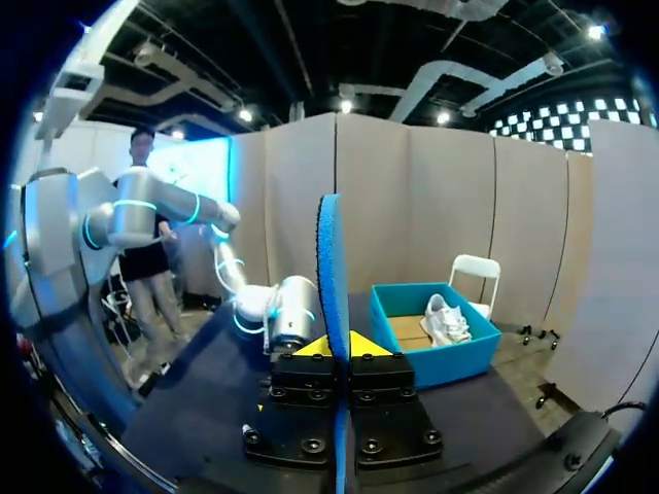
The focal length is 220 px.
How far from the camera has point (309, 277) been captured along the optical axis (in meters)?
1.92

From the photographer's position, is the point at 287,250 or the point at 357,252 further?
the point at 287,250

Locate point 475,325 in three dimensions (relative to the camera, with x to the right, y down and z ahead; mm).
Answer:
(396, 220, 542)

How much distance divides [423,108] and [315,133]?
13.170ft

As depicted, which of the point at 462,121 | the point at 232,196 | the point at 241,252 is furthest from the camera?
the point at 462,121

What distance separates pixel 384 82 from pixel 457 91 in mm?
1609

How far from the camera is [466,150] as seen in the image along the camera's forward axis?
1.51m

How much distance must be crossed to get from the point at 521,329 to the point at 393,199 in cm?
190.3

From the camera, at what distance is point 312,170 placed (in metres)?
1.66

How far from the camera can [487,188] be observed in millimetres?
1535

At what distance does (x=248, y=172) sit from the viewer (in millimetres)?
1845

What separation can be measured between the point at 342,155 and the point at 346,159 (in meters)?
0.04

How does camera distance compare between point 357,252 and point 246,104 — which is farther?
point 246,104

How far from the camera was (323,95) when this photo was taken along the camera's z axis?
3985mm

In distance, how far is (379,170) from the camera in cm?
166.2

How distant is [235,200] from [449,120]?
4.72 meters

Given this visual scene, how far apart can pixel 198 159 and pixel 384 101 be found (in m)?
4.23

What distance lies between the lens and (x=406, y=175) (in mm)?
1745

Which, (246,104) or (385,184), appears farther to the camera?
(246,104)

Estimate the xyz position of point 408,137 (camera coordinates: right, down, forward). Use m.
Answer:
(0.569, -1.023, 1.665)

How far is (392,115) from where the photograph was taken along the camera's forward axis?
4147 millimetres

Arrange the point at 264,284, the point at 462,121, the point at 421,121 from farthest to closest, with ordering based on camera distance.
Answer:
the point at 421,121 > the point at 462,121 > the point at 264,284

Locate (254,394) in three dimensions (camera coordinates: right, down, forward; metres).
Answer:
(-0.222, 0.354, 0.423)
